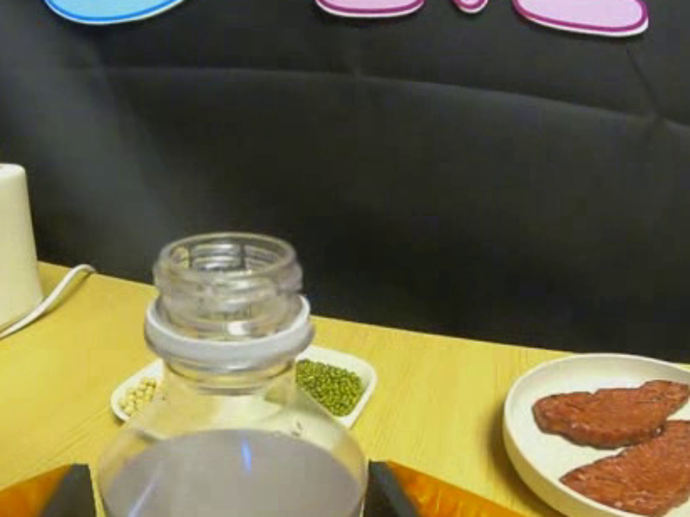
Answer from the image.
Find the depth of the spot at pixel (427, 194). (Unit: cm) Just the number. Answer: 55.4
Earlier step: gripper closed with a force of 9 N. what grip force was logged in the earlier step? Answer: The logged grip force was 9 N.
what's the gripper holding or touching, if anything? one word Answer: bottle
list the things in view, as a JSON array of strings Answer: ["clear open bottle", "white dish with green beans and pale beans", "white plate with two reddish-brown meat-like pieces", "white object with a cord", "orange gripper fingers", "light wood table", "black backdrop", "blue and pink cutouts"]
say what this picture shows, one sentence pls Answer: An open clear bottle sits between orange gripper fingers above a light wood table, with a dish of beans and a plate of two reddish-brown meat-like pieces behind it, against a black backdrop.
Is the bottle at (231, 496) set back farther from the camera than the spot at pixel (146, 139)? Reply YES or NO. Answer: NO
